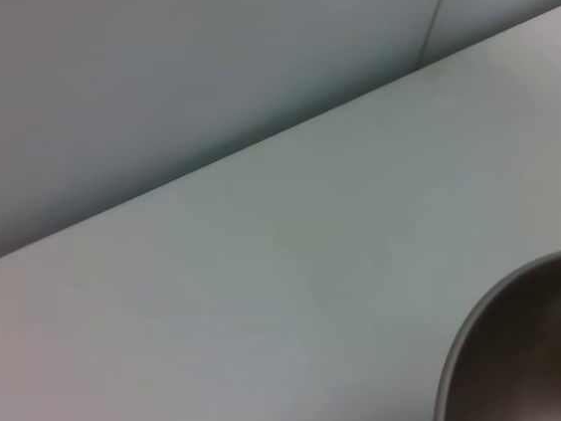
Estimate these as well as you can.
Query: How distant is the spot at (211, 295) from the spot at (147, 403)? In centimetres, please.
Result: 6.5 cm
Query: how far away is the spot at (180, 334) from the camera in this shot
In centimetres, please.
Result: 29.9 cm
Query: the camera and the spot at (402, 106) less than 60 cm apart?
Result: yes
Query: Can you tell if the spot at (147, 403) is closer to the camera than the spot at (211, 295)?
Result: yes
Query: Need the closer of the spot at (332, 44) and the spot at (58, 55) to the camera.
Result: the spot at (58, 55)
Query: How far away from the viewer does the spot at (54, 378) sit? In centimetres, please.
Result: 27.8 cm
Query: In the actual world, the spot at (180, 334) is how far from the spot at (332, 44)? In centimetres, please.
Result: 21.5 cm
